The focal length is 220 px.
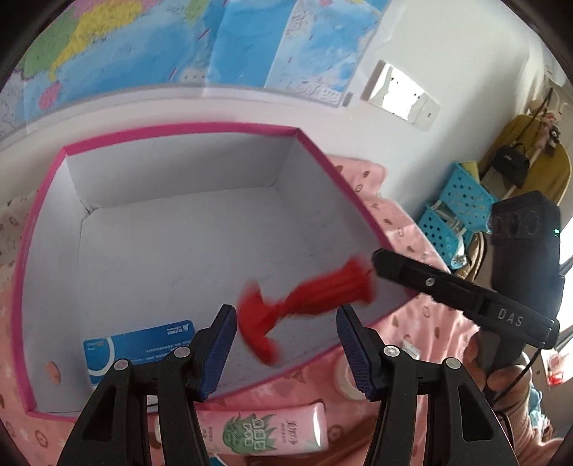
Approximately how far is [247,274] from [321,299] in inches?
4.89

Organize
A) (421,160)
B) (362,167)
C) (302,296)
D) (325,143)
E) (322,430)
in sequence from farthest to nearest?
(421,160), (362,167), (325,143), (322,430), (302,296)

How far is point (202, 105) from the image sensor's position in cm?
20.7

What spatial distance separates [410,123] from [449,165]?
39.5cm

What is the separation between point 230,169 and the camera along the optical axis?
0.866 feet

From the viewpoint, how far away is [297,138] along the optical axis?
254 mm

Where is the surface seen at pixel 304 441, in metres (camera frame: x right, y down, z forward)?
(0.015, 0.158, 0.134)

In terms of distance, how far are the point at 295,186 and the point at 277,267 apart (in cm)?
11.0

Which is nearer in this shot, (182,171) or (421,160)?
(182,171)

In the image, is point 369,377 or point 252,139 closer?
point 369,377

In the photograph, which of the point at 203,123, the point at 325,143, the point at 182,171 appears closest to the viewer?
the point at 203,123

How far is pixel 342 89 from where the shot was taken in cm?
26.0

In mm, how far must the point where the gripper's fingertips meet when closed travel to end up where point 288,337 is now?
96

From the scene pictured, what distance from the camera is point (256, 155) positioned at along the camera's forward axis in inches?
10.27

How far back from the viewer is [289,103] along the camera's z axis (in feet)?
0.836

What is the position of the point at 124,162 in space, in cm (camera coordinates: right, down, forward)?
(-17.9, -9.9, 17.9)

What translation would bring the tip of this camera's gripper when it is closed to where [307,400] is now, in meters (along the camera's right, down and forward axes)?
(0.019, 0.107, 0.046)

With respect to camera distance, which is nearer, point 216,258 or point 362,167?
point 216,258

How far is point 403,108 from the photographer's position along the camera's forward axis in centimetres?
32.3

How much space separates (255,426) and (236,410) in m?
0.030

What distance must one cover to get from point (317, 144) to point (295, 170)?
107mm

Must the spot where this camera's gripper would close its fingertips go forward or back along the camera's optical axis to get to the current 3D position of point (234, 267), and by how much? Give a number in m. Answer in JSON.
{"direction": "forward", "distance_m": 0.103}

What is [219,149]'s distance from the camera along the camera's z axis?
23.2 cm

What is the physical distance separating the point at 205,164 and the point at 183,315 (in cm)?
17.6

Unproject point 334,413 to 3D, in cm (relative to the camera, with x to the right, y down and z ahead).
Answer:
(4.6, 16.0, 17.2)

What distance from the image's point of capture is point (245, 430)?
0.127 metres

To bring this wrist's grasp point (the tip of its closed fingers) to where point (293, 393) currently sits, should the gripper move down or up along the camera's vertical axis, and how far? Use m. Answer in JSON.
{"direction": "down", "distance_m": 0.098}
